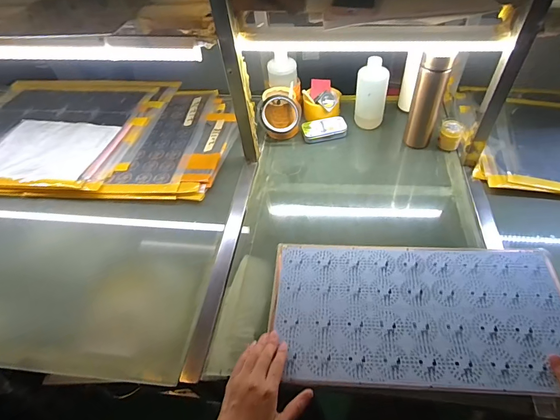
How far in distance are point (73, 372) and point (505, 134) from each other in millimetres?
1036

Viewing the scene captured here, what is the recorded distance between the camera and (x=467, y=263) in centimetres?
58.2

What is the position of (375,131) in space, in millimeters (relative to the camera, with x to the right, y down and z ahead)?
(264, -216, 898)

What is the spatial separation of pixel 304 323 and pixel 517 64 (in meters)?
0.592

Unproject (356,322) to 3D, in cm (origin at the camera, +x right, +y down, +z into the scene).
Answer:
(12.7, 18.4, 53.7)

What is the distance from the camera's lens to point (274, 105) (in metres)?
0.806

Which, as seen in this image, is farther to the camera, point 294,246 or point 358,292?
point 294,246

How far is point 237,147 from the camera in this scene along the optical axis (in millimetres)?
861

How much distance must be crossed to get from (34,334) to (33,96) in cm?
84.0

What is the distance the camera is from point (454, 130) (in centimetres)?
76.6

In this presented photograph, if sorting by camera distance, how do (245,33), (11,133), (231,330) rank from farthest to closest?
(11,133), (245,33), (231,330)

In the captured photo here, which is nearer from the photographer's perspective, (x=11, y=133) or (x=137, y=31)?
(x=137, y=31)

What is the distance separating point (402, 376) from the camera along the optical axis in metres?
0.479

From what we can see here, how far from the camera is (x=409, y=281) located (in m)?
0.571

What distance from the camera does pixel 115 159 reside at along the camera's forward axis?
86.0cm

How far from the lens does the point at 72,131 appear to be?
36.98 inches

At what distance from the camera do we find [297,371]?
0.499 metres

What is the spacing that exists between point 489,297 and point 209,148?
689 mm

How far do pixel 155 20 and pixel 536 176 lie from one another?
32.97 inches

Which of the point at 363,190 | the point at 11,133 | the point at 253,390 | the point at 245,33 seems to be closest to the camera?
the point at 253,390

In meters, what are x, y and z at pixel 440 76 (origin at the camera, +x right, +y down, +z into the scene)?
(0.331, -0.274, 0.662)

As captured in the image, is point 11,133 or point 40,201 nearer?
point 40,201

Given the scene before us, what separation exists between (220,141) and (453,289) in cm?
63.6
